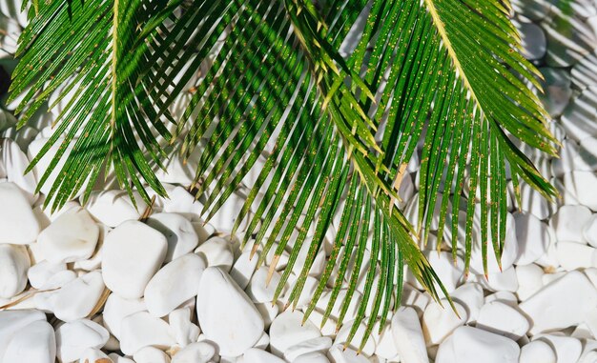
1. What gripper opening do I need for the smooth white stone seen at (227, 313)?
approx. 4.3 centimeters
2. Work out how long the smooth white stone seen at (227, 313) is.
approx. 7.0 centimeters
